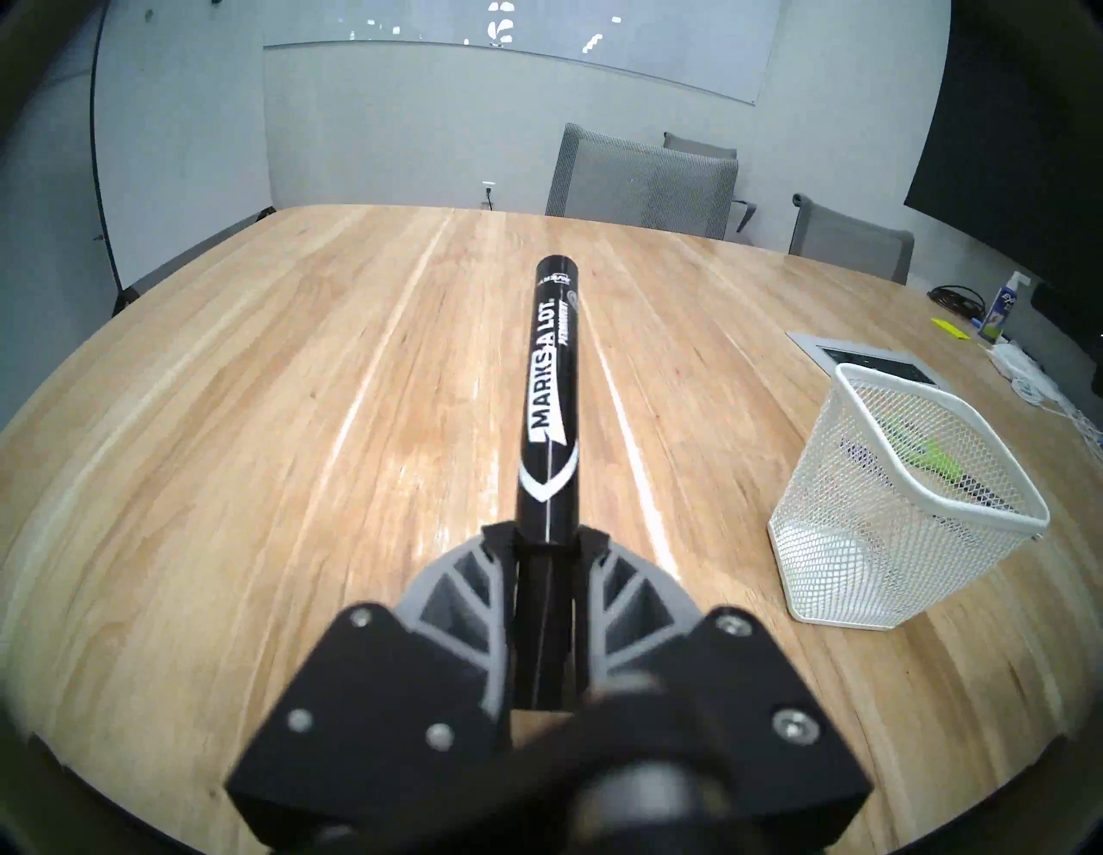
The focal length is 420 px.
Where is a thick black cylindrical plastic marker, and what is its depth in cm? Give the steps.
Location: (549, 429)
Opposite edges: (518, 481), (577, 482)
Size in pixels = √((577 - 518)² + (482 - 481)²) = 59 px
Actual size ≈ 1.8 cm
Depth = focal length × actual size / size in pixels = 420 × 1.8 / 59 = 12.8 cm
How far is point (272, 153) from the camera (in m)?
2.048
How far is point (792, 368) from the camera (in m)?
0.440
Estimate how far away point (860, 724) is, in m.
0.161
